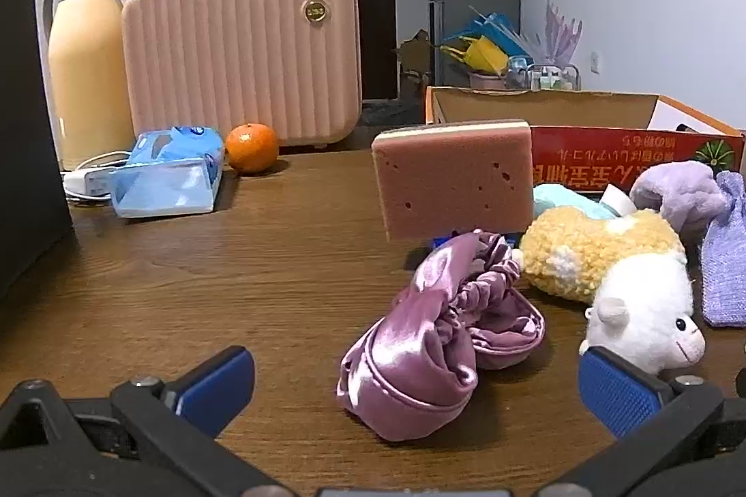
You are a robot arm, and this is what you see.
Please check if the satin cloth at x=460, y=319's width goes beyond 23 mm. (yes/no)
yes
Find the depth of the blue tissue pack at x=172, y=168. Report lengths in mm. Roughly is fine. Just the number.
431
Is the cardboard box at x=592, y=140 or the satin cloth at x=460, y=319 the nearer one?
satin cloth
